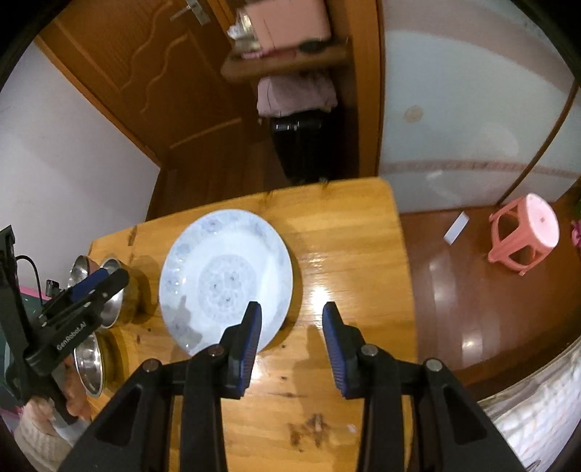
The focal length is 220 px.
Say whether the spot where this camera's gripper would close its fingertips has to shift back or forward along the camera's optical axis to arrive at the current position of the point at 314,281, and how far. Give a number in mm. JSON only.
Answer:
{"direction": "forward", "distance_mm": 108}

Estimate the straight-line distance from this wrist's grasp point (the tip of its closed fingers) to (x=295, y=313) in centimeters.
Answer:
10.7

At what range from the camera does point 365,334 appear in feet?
0.677

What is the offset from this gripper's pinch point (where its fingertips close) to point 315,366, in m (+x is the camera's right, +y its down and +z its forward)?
(0.024, 0.085, 0.078)

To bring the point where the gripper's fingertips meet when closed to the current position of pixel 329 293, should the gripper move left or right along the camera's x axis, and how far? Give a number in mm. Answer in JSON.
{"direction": "right", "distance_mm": 39}

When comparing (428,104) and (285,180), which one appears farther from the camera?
(285,180)

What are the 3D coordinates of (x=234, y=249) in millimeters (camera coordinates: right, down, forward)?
(-69, 0, 265)

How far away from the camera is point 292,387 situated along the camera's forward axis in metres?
0.205

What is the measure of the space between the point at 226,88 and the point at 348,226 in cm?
108.2

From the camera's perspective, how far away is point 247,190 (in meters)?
1.152

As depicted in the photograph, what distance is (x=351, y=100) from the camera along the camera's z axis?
43.1cm

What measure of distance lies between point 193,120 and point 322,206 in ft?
3.966

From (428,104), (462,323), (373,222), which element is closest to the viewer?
(373,222)

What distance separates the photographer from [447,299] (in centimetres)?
74.6

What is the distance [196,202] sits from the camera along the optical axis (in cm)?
123.1

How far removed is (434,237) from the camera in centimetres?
83.8

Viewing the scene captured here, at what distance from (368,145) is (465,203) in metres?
0.686

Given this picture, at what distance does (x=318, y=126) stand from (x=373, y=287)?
2.199 feet

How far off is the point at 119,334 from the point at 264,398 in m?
0.289

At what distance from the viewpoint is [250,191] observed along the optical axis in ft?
3.759

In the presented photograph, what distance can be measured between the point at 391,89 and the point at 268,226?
0.410m

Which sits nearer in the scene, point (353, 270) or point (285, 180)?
point (353, 270)

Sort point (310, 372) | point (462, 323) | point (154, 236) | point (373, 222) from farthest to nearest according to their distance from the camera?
point (462, 323) → point (154, 236) → point (373, 222) → point (310, 372)

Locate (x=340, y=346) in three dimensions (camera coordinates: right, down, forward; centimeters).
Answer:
(2.1, 4.1, 8.7)

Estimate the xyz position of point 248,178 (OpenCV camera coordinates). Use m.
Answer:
(-0.238, -0.397, 1.179)

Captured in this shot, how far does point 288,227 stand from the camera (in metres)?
0.266

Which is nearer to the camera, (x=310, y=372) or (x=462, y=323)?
(x=310, y=372)
